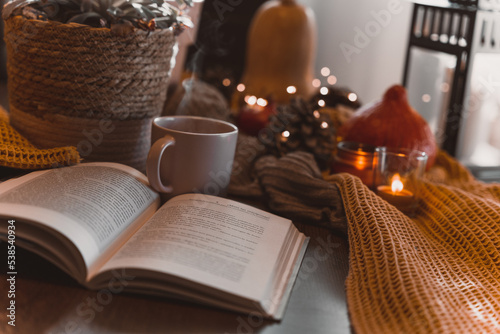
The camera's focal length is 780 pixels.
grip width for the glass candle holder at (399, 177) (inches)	2.4
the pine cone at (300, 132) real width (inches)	3.5
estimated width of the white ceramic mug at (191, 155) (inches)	3.4
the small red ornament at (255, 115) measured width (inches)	2.4
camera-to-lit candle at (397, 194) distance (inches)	35.8
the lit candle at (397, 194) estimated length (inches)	1.9
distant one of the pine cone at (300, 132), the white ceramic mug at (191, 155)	pine cone
